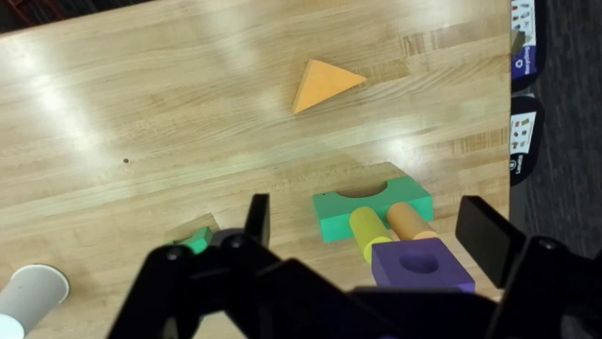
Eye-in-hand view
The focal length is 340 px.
(1) How far is the ungrasped purple holed block @ (442, 270) from me, looking through this camera, in centimeters? Leave out the unit.
Solution: 33.4
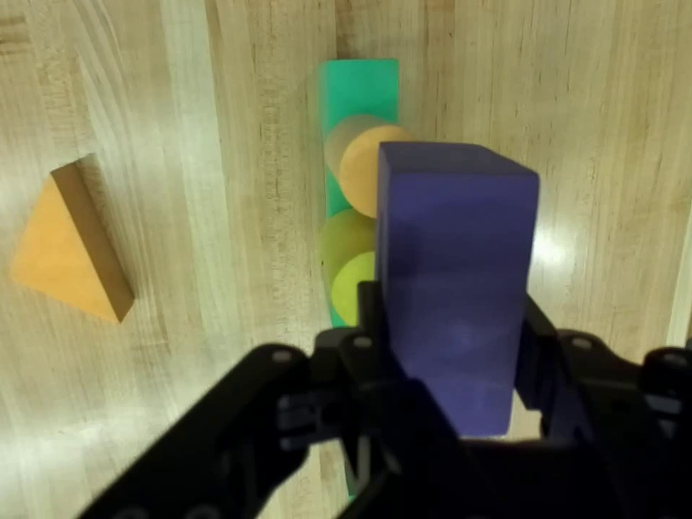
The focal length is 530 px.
(2) How far is the surface at (178, 363) from me, looking through this camera, in centimeters? Leave out the unit.
Solution: 40.1
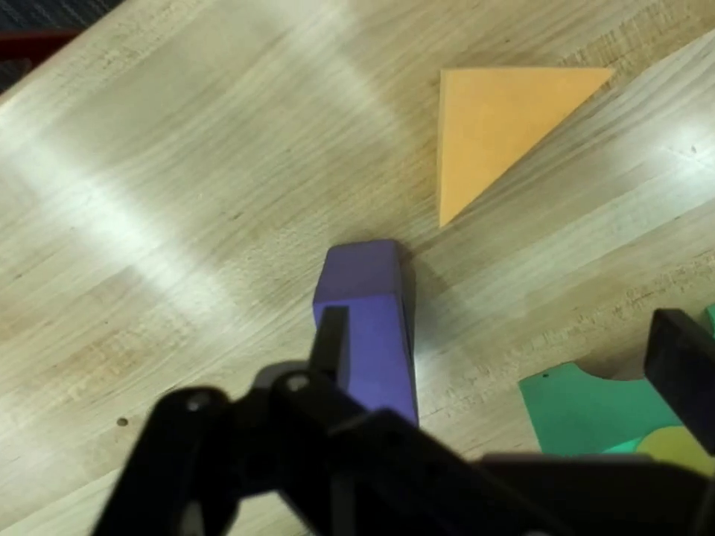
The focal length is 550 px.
(3) How far is the purple block @ (377, 339) from me, looking through this camera, in centimeters? Leave out the unit.
Solution: 23.5
